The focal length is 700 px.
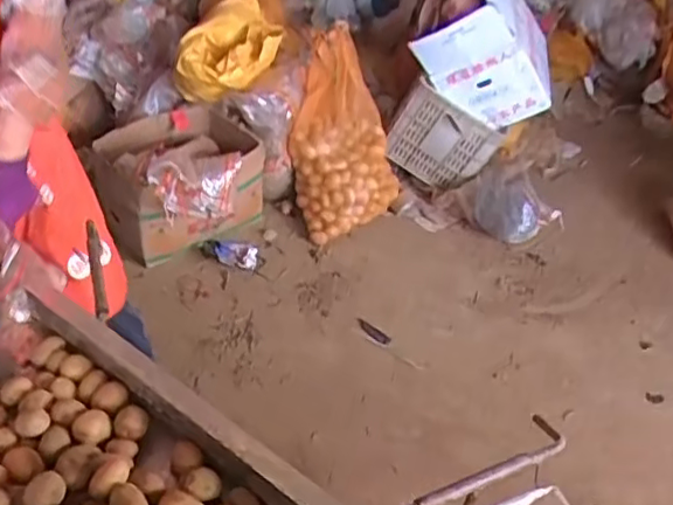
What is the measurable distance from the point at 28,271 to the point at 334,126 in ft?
2.886

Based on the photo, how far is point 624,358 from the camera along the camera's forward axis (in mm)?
1443

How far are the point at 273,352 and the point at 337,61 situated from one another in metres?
0.688

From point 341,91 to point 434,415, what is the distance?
75.2cm

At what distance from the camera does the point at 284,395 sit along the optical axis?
144.7cm

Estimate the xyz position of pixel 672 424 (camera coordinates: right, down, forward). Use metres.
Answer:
(0.661, 0.339, 1.373)

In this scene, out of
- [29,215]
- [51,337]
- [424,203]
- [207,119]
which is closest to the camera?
[51,337]

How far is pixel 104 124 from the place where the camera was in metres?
1.970

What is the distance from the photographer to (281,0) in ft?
6.662

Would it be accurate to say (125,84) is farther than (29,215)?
Yes

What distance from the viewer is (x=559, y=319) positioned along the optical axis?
4.851 feet

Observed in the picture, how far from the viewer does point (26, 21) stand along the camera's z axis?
948mm

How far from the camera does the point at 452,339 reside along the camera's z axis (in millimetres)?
1486

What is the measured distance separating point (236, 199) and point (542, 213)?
26.94 inches

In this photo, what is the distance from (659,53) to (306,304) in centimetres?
91.6

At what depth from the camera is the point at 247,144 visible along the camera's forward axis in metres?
1.680

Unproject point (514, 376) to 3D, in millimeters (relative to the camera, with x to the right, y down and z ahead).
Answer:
(364, 254, 1424)

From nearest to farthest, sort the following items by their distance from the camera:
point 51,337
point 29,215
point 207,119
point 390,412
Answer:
1. point 51,337
2. point 29,215
3. point 390,412
4. point 207,119

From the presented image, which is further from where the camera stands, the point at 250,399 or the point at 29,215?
the point at 250,399

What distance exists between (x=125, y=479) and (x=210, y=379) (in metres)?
0.883

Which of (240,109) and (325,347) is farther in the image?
(240,109)

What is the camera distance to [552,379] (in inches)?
55.87

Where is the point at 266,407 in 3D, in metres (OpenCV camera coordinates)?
(-0.143, 0.319, 1.439)
